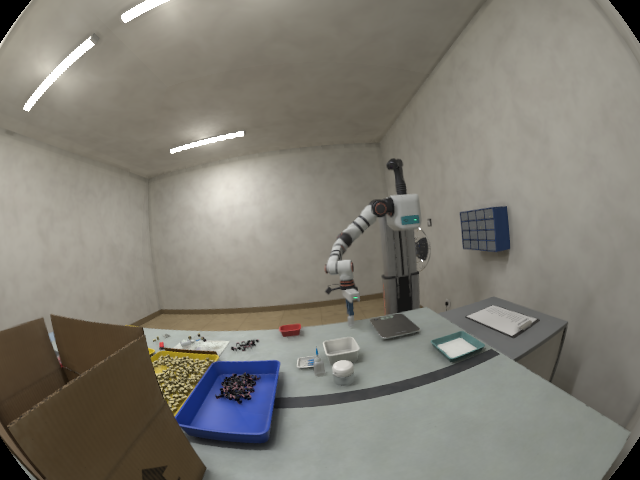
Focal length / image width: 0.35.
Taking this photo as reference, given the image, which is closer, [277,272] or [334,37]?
[334,37]

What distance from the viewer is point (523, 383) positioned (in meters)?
0.328

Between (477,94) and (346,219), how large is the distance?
270.7 cm

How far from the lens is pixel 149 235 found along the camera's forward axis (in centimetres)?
351.6

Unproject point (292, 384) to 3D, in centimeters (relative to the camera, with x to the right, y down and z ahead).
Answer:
(-8.2, 43.3, 58.0)

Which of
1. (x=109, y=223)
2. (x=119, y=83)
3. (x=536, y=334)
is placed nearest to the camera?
(x=536, y=334)

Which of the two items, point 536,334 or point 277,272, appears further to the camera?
point 277,272

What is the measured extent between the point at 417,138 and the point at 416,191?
663 mm

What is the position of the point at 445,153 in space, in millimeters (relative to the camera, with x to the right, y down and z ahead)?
(1208, -833, 1839)

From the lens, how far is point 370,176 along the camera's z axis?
3655 millimetres

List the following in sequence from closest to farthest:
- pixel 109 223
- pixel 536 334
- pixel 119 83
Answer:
1. pixel 536 334
2. pixel 119 83
3. pixel 109 223

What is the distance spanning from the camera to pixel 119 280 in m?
2.558

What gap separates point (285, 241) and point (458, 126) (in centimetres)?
290.9

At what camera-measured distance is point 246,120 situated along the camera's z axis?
7.971ft

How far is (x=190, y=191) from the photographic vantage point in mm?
3544

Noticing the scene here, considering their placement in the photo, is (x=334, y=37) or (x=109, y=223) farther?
(x=109, y=223)

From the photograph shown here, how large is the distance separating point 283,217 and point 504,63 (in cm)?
343.9

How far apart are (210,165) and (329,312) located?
3.210 meters

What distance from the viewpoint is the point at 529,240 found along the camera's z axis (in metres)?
1.001

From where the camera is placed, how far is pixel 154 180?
3.506 meters

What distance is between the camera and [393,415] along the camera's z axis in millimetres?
397

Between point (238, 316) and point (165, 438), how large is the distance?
3569 millimetres

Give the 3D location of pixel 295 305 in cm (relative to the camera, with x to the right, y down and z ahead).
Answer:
(-40.7, 108.7, 363.7)
